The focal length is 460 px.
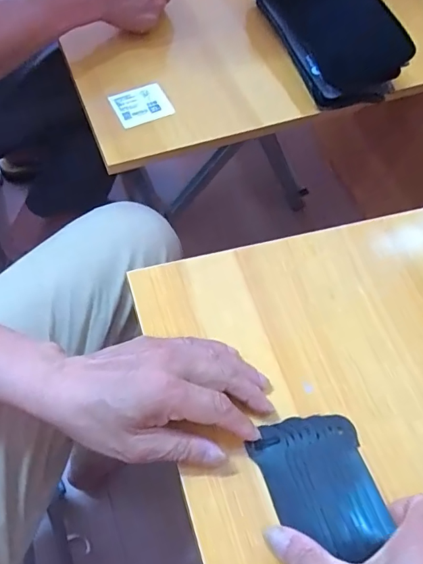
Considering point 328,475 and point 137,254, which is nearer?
point 328,475

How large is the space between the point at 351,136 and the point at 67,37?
0.602 metres

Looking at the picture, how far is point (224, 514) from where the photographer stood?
1.065ft

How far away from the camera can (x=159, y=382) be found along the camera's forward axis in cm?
29.1

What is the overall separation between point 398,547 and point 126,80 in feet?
1.729

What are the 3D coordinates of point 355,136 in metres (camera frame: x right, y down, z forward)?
(0.269, -0.281, 0.922)

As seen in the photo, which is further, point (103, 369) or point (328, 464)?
point (328, 464)

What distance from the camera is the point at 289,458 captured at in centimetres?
33.9

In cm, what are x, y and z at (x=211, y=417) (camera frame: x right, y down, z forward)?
(-0.2, 8.8, 30.0)

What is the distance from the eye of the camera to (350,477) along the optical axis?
0.339 metres

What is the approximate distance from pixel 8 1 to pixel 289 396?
450 millimetres

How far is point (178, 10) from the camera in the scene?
604 mm

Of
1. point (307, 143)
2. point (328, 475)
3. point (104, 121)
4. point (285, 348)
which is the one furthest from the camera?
point (307, 143)

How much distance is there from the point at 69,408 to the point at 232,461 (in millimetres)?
124

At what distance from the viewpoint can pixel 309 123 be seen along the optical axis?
898 millimetres

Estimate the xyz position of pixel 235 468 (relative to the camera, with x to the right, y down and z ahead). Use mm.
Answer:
(15, 134, 335)

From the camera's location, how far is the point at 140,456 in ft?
0.978

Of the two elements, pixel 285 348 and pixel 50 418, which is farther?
pixel 285 348

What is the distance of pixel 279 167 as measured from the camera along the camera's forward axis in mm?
837

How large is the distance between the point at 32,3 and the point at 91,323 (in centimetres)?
32.8

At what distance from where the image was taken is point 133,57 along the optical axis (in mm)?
540

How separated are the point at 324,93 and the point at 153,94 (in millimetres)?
183

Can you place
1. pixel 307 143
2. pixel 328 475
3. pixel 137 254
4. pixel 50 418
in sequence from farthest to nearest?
1. pixel 307 143
2. pixel 137 254
3. pixel 328 475
4. pixel 50 418
